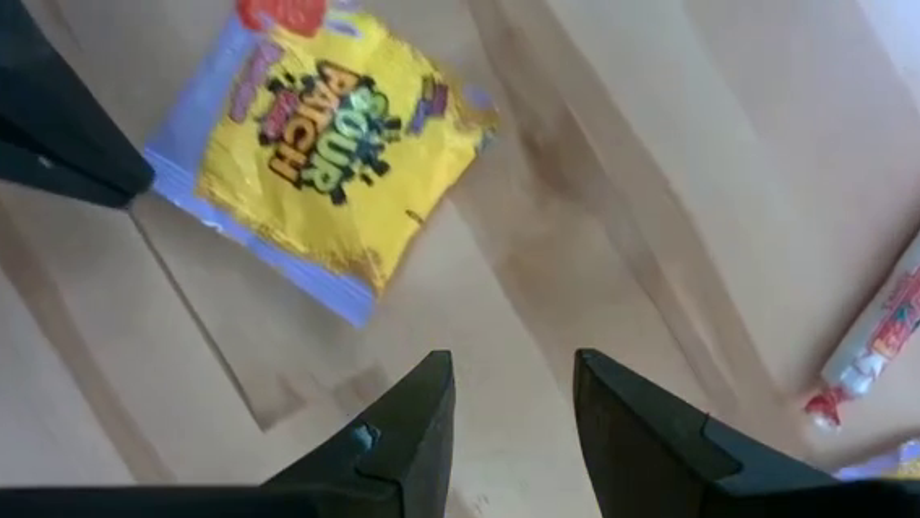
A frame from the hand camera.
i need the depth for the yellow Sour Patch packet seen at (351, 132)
149 mm
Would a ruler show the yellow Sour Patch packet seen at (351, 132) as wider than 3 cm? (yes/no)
Yes
